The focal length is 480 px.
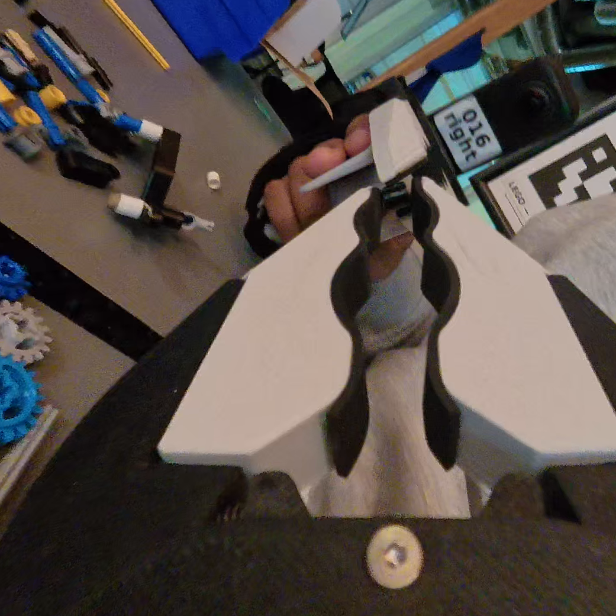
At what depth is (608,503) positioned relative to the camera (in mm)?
57

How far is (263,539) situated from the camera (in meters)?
0.06

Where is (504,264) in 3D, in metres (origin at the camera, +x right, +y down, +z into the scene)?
(0.041, -0.009, 0.093)

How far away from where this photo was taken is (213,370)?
0.08m

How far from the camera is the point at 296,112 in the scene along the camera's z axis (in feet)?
7.35

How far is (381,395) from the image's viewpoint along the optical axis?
0.27m

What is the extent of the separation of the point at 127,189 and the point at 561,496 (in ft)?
0.69

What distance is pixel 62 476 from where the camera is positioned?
7.3cm

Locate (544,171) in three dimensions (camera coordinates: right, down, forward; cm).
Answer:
(40.5, -23.6, 73.2)

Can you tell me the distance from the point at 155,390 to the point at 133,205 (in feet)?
0.44

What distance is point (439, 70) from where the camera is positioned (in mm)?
2522

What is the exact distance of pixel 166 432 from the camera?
0.07m

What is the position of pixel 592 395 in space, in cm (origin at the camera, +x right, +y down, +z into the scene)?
(4.3, 1.3, 6.8)

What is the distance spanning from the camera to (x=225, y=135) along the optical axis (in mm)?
389
